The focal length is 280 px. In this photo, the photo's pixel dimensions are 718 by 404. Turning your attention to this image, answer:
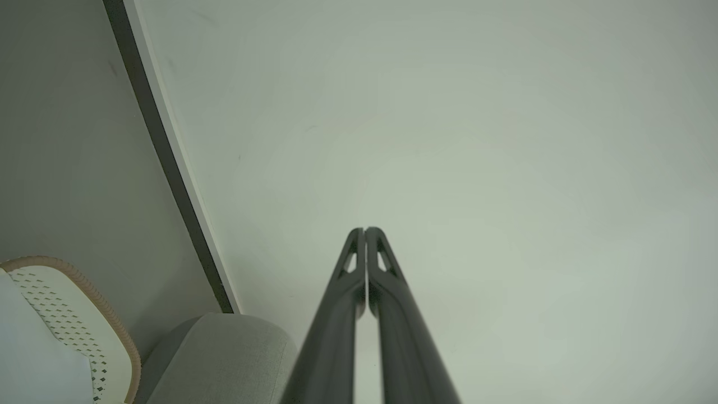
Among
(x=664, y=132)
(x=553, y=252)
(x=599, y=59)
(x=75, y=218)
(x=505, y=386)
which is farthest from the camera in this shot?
(x=505, y=386)

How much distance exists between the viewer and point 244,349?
1.931 feet

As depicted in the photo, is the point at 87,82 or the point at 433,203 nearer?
the point at 87,82

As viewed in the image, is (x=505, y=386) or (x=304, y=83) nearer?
(x=304, y=83)

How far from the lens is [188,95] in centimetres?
58.2

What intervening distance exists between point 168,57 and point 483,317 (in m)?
1.132

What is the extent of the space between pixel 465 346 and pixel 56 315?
1123 mm

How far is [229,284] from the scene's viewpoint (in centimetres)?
89.6

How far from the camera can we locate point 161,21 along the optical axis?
0.510 metres

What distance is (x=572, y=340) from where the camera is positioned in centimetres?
98.3

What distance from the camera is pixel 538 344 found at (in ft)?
3.298

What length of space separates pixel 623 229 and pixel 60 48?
4.217ft

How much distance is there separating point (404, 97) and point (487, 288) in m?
0.638

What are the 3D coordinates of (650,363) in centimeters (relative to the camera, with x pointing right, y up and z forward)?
(120.0, -62.0, 105.2)

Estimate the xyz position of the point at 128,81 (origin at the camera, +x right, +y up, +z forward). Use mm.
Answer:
(-488, 279, 560)

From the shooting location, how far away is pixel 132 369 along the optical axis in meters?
0.416

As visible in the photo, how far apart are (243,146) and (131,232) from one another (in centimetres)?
30.5

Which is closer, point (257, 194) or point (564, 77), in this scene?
point (564, 77)

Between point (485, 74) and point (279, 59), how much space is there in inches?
16.16

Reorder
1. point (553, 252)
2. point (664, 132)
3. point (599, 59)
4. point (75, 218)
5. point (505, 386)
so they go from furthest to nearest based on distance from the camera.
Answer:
point (505, 386) > point (553, 252) > point (664, 132) > point (599, 59) > point (75, 218)

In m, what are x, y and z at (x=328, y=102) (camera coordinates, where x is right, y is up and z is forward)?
(-0.065, 0.234, 0.581)

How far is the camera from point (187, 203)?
2.370 ft

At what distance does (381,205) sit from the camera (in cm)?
71.3
